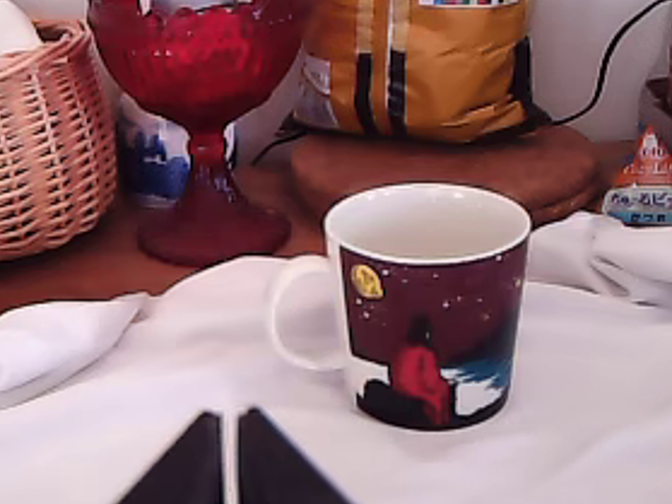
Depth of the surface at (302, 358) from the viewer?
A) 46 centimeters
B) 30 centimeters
A
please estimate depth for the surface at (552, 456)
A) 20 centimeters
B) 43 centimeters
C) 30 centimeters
B
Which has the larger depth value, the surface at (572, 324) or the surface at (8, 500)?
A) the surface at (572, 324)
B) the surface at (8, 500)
A
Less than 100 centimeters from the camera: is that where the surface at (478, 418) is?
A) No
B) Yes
B
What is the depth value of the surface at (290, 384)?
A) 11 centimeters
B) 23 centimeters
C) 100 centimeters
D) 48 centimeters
D
